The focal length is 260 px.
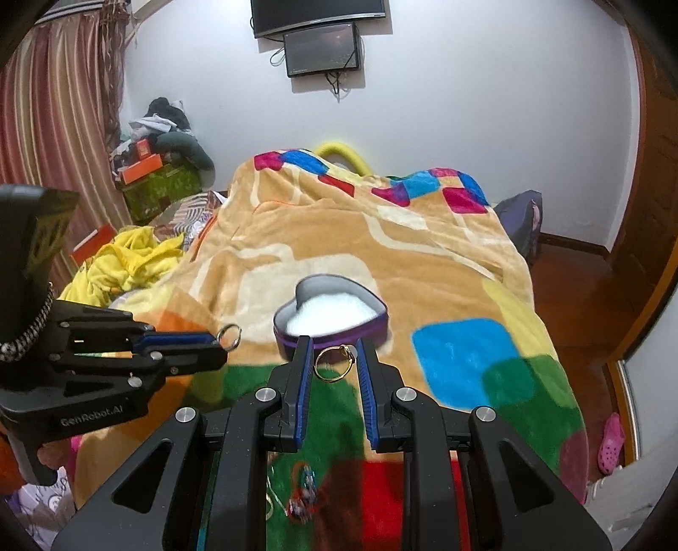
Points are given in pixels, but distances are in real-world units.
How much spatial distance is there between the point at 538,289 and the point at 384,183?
0.99 meters

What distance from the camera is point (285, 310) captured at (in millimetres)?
237

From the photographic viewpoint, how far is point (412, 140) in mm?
1243

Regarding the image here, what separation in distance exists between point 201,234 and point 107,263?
29.7 centimetres

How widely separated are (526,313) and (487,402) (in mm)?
147

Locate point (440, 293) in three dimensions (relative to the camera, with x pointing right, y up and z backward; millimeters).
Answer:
(121, -14, -271)

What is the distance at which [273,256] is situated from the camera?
0.37 meters

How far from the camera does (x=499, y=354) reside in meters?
0.20

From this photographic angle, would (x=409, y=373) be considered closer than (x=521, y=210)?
Yes

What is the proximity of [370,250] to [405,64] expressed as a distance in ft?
4.23

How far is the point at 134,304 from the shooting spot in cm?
30.1

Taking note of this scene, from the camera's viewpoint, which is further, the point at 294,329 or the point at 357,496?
the point at 294,329

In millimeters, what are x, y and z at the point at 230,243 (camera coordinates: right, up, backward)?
(-164, 61, -407)

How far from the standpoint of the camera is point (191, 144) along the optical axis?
1416 mm

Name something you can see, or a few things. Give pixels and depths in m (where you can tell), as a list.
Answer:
- screen (322,48)
- patchwork blanket (423,254): 0.339 m
- gold ring (333,363)

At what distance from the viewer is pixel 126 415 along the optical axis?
0.244 ft

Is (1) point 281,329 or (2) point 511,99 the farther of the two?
(2) point 511,99

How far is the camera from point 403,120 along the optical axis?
1.18 m
